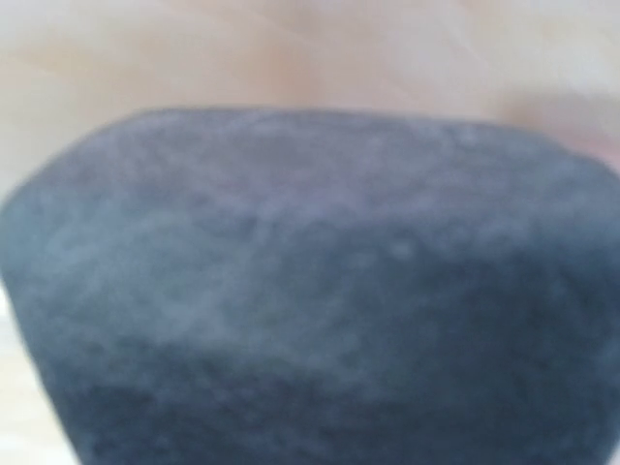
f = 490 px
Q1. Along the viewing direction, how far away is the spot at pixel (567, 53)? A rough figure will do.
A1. 14 centimetres.

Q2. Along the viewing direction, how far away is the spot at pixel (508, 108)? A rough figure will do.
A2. 14 centimetres.

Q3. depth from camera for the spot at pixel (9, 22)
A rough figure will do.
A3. 9 centimetres.

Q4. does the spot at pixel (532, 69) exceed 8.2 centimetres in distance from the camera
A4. Yes.

